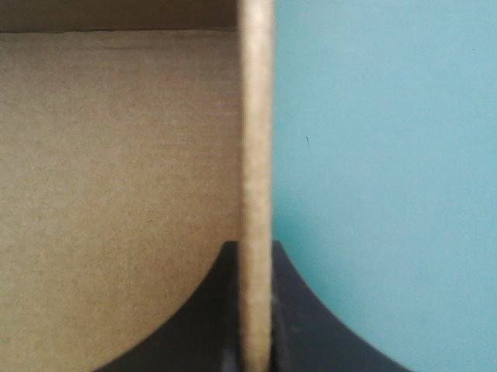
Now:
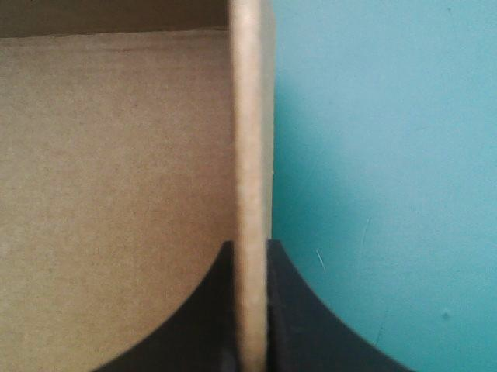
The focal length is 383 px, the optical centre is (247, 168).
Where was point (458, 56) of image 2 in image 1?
[310, 163]
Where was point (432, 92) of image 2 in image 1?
[296, 181]
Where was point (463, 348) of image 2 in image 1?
hidden
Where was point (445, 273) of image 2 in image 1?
hidden
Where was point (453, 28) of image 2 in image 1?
[308, 148]
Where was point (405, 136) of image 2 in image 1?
[280, 203]
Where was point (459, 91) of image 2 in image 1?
[310, 181]
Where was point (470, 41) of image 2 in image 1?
[317, 156]
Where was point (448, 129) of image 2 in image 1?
[303, 202]
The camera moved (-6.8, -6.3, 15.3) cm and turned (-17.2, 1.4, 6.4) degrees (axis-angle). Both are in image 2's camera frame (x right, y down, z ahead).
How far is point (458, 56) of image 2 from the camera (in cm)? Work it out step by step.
Match in image 1: (310, 163)
Lens distortion: small
Corrected for the turn = (310, 163) rotated by (17.2, -1.4, -6.4) degrees = (296, 37)
Parallax in x = 296 - 458 = -162 px
Pixels from centre = 296 - 247 = 49 px
Depth = (focal length × move right - pixels from centre × move ahead) / parallax = (383 × (-6.8) - 49 × 15.3) / (-162) = (-2604.4 - 749.7) / (-162) = -3354.1 / (-162) = 20.7 cm
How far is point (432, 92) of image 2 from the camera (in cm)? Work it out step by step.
Match in image 1: (296, 181)
Lens distortion: small
Corrected for the turn = (296, 181) rotated by (17.2, -1.4, -6.4) degrees = (283, 59)
Parallax in x = 283 - 432 = -149 px
Pixels from centre = 283 - 247 = 36 px
Depth = (focal length × move right - pixels from centre × move ahead) / parallax = (383 × (-6.8) - 36 × 15.3) / (-149) = (-2604.4 - 550.8) / (-149) = -3155.2 / (-149) = 21.2 cm
